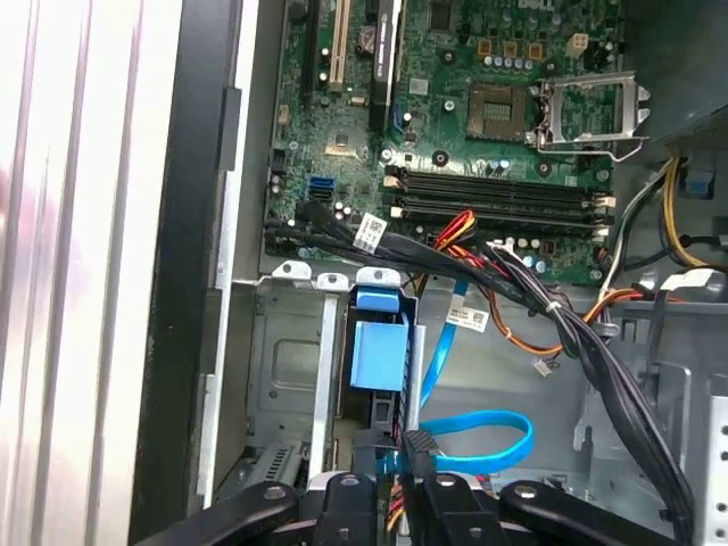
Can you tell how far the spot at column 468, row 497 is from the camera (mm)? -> approximately 104 millimeters
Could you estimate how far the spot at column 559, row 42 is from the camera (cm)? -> approximately 32.5 centimeters
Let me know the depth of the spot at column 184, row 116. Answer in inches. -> approximately 6.4 inches
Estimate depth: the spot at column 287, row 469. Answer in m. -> approximately 0.284 meters
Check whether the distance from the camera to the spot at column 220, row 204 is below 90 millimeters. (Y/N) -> N
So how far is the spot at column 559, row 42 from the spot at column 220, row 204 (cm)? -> approximately 29.0 centimeters
